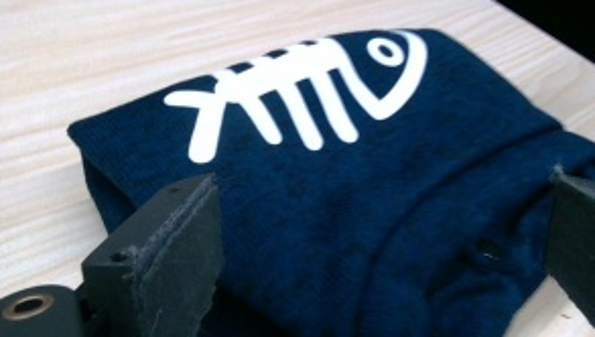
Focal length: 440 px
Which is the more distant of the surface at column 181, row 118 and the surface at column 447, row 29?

surface at column 447, row 29

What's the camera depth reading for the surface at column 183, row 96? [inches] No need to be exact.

7

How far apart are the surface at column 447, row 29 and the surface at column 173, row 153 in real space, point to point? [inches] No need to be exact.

11

